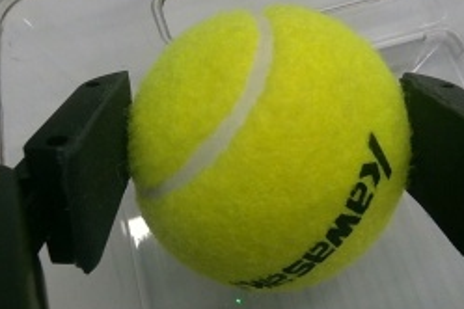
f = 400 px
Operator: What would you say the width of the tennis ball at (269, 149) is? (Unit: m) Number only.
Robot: 0.065
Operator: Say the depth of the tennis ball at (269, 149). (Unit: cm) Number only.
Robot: 7.7
